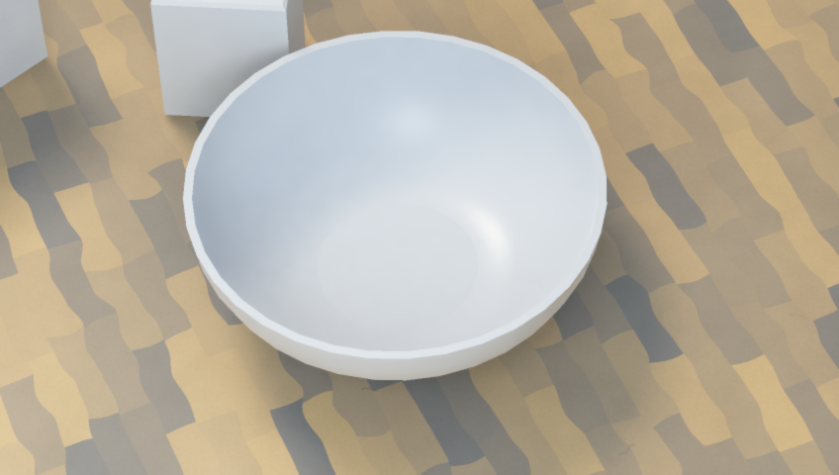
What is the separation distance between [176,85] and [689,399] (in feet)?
0.73

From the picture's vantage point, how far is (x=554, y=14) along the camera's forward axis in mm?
1071

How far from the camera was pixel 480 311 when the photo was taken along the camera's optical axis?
0.98m

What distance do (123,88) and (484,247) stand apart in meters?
0.16

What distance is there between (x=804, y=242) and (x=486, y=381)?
0.13 m

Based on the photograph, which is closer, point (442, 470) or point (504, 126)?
point (442, 470)

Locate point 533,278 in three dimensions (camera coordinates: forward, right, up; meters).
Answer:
(0.978, 0.040, -0.014)

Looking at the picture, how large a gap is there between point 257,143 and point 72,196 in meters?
0.07

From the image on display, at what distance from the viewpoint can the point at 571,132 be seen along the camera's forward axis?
981 mm

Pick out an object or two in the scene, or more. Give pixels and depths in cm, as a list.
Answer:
- block (219, 47): 100.9 cm

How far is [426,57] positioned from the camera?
3.300ft

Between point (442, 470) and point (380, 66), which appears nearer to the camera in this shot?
point (442, 470)

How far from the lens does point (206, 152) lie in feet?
3.20

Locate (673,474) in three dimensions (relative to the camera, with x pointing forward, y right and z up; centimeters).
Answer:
(94.1, 8.5, -7.9)

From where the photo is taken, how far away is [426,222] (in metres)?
1.00

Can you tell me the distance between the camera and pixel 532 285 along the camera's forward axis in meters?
0.98

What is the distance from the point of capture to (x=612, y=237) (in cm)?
100.4
